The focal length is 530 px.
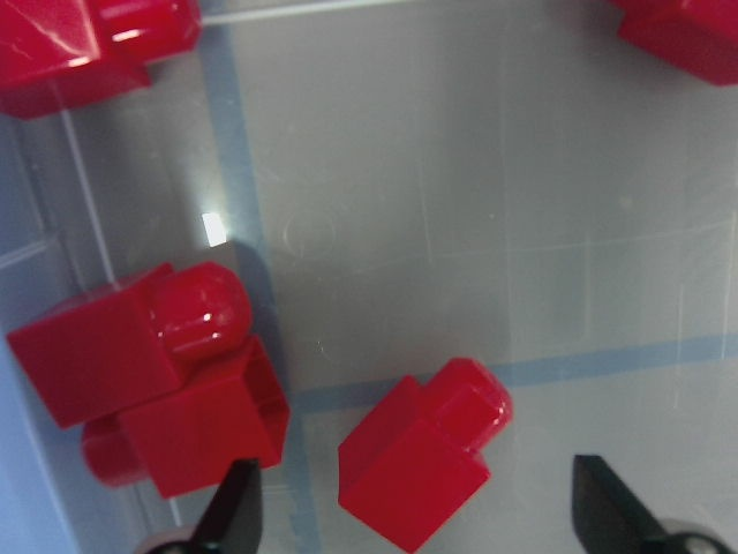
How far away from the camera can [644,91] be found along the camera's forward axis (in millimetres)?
170

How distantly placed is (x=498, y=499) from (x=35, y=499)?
15.8 centimetres

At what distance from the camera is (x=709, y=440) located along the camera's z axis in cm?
20.8

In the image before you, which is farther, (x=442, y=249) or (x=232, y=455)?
(x=442, y=249)

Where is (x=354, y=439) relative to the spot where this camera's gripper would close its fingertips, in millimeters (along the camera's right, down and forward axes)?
(-18, -3, 23)

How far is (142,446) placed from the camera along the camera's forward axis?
0.149m

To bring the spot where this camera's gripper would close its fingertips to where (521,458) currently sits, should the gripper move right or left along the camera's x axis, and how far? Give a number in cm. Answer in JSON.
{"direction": "right", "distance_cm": 4.5}

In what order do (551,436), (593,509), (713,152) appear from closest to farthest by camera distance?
(593,509)
(713,152)
(551,436)

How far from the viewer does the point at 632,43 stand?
0.157 m

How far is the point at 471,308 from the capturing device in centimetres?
18.7

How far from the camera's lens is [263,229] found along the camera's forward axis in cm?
17.4

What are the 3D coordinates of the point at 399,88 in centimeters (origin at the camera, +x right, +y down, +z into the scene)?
(0.9, -5.9, 16.6)

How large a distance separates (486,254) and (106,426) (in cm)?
12.8

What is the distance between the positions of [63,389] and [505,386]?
0.468 ft

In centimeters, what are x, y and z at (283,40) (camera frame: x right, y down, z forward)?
(-2.7, -7.1, 16.0)

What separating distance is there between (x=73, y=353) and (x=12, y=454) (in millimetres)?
33

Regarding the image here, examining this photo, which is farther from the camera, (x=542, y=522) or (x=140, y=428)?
(x=542, y=522)

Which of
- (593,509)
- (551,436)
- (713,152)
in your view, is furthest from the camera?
(551,436)

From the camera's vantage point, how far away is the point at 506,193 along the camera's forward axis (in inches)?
6.96

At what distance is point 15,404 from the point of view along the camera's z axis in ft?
0.480

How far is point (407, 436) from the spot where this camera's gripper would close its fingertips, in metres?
0.011

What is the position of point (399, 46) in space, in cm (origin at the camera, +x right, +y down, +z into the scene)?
(0.8, -7.1, 16.2)

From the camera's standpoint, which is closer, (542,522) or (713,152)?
(713,152)

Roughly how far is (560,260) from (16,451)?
17.6 centimetres

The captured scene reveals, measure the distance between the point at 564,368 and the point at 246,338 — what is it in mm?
115

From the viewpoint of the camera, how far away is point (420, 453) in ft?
0.519

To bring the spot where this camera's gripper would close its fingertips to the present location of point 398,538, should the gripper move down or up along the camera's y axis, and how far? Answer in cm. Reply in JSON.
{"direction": "down", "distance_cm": 2.2}
